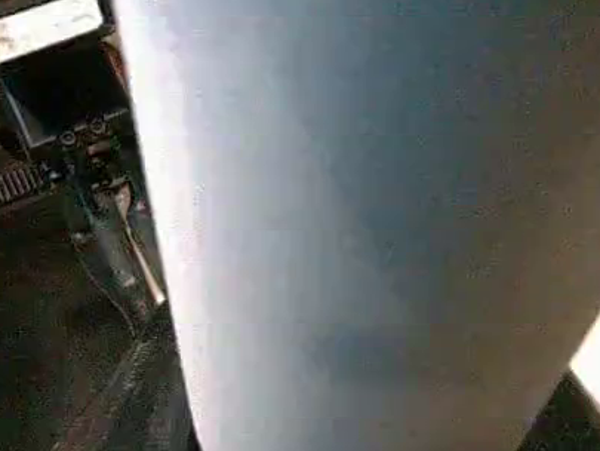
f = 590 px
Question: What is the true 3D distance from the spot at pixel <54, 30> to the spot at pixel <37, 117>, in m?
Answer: Just about 0.053 meters.

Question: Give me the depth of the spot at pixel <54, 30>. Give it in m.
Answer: 0.170 meters, roughly.

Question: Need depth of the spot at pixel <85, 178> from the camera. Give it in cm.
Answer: 22.7 centimeters, roughly.

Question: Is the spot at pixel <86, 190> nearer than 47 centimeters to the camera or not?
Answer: Yes

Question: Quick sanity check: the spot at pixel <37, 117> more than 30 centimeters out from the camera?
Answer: No

